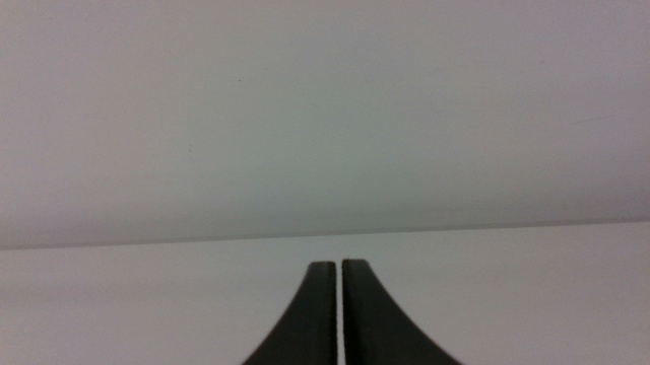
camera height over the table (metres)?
0.300 m
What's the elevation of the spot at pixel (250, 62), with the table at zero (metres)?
0.224 m
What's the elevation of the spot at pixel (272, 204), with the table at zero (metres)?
0.020 m
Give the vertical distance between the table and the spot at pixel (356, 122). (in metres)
0.136 m
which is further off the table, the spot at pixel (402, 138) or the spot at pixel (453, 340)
the spot at pixel (402, 138)
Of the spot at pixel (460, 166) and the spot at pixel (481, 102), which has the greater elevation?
the spot at pixel (481, 102)
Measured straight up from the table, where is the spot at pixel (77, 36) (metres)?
0.266 m
